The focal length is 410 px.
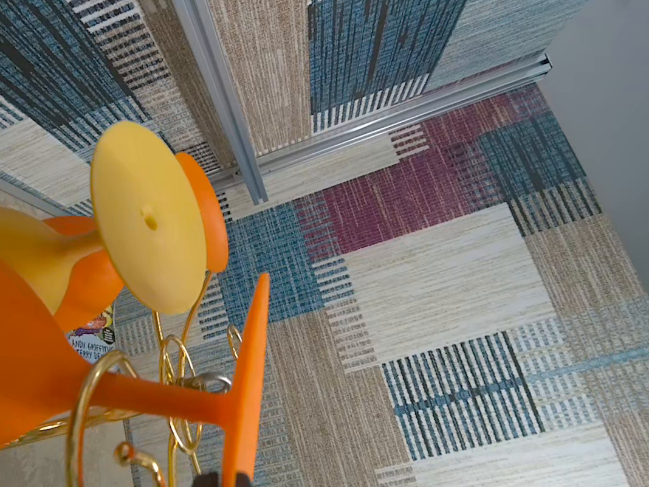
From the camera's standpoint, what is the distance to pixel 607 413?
770mm

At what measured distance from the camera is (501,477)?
0.75 meters

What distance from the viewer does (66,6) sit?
1.249ft

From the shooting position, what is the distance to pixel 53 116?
0.51 metres

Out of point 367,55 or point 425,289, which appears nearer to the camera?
point 367,55

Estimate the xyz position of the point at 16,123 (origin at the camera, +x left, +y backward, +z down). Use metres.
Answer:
(0.417, -0.481, -0.155)

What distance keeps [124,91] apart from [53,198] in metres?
0.29

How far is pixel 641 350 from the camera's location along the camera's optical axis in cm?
79.0

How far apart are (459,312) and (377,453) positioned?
0.28 m

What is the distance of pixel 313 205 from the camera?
0.86 meters

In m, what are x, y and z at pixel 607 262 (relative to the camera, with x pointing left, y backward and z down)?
(-0.454, -0.822, 0.034)

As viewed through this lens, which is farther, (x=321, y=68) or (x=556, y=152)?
(x=556, y=152)

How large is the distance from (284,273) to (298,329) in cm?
10.8

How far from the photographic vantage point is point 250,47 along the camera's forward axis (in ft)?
1.80

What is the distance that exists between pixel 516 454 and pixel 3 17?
3.010ft

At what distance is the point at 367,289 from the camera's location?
0.82 m

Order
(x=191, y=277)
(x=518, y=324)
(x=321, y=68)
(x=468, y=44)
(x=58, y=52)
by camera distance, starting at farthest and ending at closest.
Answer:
(x=518, y=324) → (x=468, y=44) → (x=321, y=68) → (x=58, y=52) → (x=191, y=277)

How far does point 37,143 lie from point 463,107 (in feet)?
2.56

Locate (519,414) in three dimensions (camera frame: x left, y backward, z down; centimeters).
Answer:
(-30.9, -76.9, 26.9)

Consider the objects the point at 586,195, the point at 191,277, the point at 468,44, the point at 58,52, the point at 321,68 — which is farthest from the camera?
the point at 586,195

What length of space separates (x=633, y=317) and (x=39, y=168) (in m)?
0.99

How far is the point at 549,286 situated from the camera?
81.4 centimetres

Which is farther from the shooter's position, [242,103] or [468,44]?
[468,44]
